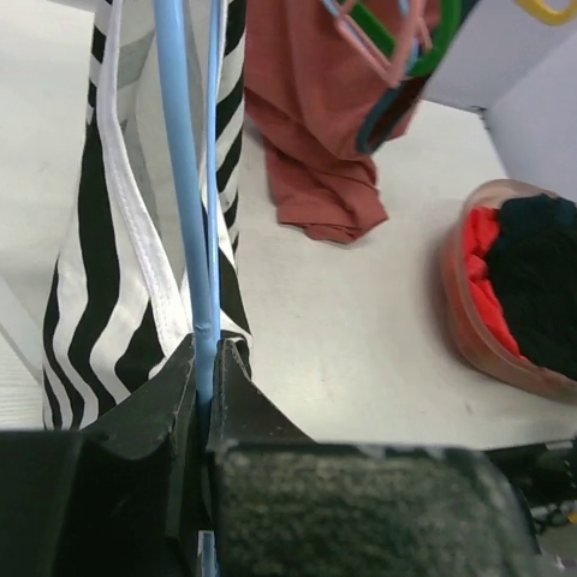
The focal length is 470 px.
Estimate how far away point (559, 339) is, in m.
0.666
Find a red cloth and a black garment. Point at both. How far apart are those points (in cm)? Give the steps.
Red cloth: at (482, 225), depth ≈ 72.5 cm
Black garment: at (543, 273), depth ≈ 69.7 cm
Offset in the image plane ≈ 10.8 cm
Depth offset = 72.5 - 69.7 = 2.8 cm
Total distance = √(offset in the image plane² + depth offset²) = √(10.8² + 2.8²) = 11.2 cm
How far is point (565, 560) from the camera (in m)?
0.619
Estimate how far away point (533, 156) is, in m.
1.002
